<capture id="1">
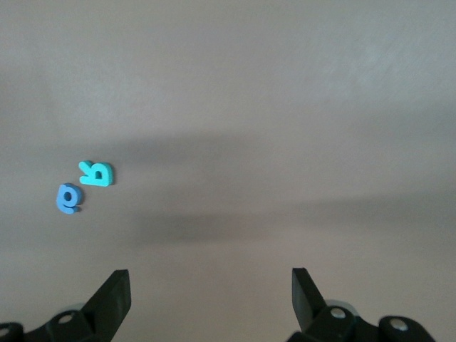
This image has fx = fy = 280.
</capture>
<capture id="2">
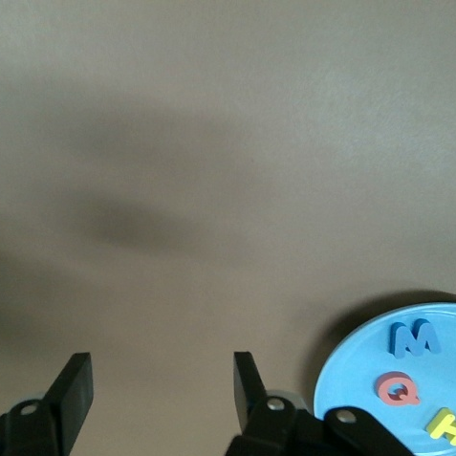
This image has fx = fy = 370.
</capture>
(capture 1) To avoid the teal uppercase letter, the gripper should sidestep right.
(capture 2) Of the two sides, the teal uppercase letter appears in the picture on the right.
